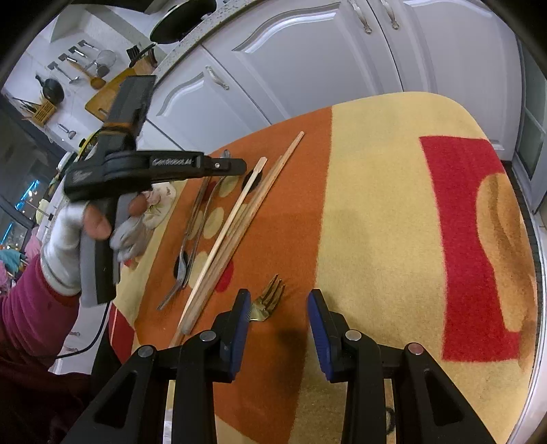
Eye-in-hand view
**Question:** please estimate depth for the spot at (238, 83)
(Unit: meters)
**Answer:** ~0.500 meters.

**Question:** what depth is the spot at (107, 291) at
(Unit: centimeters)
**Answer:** ~14.5 centimeters.

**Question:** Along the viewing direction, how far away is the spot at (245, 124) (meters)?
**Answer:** ~0.666 meters.

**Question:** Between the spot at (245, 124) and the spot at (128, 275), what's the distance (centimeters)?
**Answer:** ~61.6 centimeters.

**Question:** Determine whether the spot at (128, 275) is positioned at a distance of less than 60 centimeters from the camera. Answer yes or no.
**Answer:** Yes.

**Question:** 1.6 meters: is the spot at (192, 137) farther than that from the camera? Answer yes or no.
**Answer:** No.

